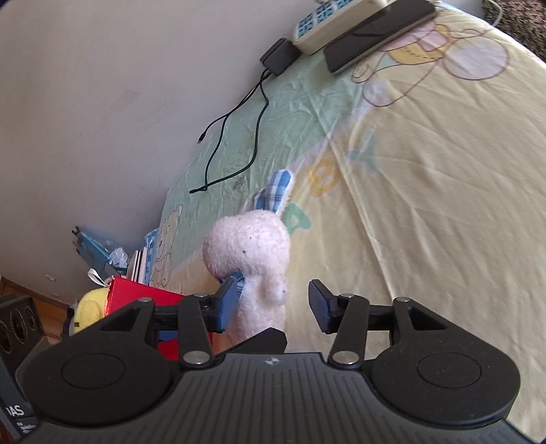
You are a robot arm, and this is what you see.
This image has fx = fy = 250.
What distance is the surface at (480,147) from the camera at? About 12.5 cm from the camera.
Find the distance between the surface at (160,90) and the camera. Close to 47.3 cm.
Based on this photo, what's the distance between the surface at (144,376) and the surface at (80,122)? Straight line: 71.8 cm.
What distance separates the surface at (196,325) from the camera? Approximately 7.2 cm.
